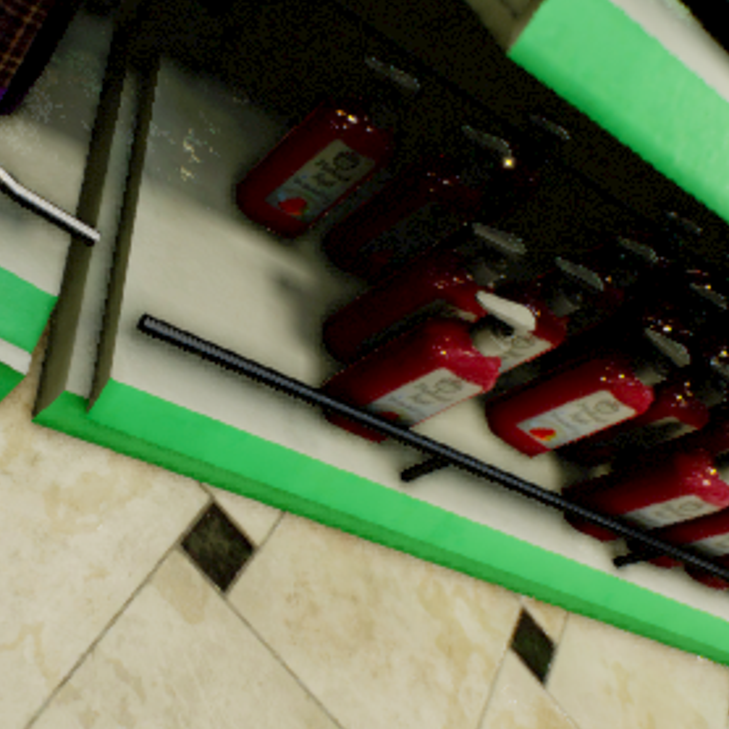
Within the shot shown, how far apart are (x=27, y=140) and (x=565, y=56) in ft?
2.16

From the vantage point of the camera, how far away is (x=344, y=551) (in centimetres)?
125

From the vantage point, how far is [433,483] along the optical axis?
121cm

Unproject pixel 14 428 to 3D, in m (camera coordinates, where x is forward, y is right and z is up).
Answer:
(0.95, -0.42, -0.08)

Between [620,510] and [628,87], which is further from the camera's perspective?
[620,510]

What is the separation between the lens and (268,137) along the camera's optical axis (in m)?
1.29

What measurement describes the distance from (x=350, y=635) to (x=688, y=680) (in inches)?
33.6

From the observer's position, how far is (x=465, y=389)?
1.05 metres

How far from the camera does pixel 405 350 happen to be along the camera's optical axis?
3.36 feet

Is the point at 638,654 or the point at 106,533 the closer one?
the point at 106,533

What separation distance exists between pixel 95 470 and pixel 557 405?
0.67m

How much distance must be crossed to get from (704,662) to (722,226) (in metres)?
0.84

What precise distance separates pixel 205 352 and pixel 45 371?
247 millimetres

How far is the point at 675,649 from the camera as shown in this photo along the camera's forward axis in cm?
175

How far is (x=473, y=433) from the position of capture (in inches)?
52.3

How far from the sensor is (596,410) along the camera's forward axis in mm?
1291

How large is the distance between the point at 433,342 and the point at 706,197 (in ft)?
1.27

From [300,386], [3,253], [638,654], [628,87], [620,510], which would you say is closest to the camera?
[628,87]

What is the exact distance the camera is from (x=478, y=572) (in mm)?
1408

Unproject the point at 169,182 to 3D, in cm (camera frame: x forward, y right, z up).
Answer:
(109, -27, 24)

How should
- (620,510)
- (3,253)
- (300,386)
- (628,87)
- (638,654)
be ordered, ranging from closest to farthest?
(628,87) < (3,253) < (300,386) < (620,510) < (638,654)

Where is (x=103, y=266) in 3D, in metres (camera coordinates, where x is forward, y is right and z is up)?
(1.02, -0.33, 0.13)

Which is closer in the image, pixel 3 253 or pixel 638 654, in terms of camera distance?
pixel 3 253
